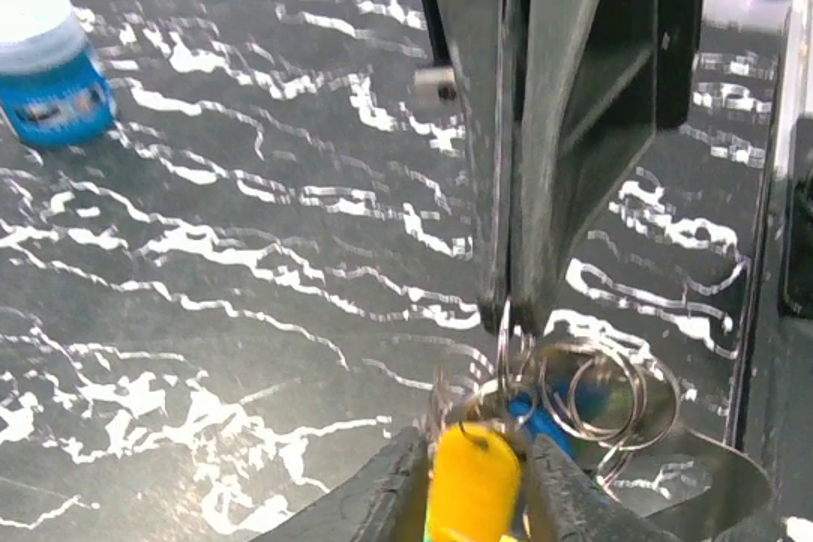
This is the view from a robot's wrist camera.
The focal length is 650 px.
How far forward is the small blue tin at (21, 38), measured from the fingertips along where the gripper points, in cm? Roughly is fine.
about 28 cm
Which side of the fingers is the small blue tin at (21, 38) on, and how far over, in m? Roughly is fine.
left 0.25 m
